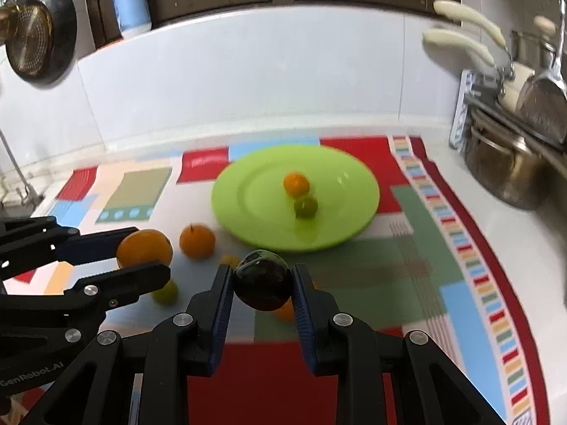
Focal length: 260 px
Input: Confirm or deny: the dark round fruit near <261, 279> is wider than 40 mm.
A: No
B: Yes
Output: A
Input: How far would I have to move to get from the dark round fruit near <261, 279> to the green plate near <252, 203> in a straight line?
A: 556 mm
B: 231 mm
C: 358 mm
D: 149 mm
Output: B
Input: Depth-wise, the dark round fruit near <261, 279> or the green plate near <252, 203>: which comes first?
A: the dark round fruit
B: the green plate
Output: A
